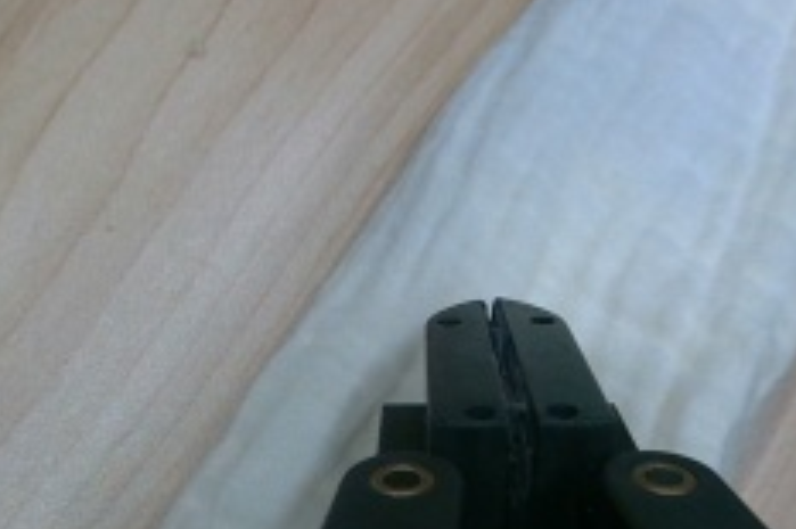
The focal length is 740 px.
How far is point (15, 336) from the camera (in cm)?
12.1
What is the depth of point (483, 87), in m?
0.147
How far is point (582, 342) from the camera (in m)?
0.132
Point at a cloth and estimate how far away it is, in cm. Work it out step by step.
Pixel: (671, 172)
Edge pixels: (408, 172), (757, 411)
Span in the image = sqrt((757 - 408)**2 + (411 - 172)**2) = 423 px
Actual span ~ 7.7 cm
Depth = focal length * actual span / span in the image = 740 * 7.7 / 423 = 13.5 cm
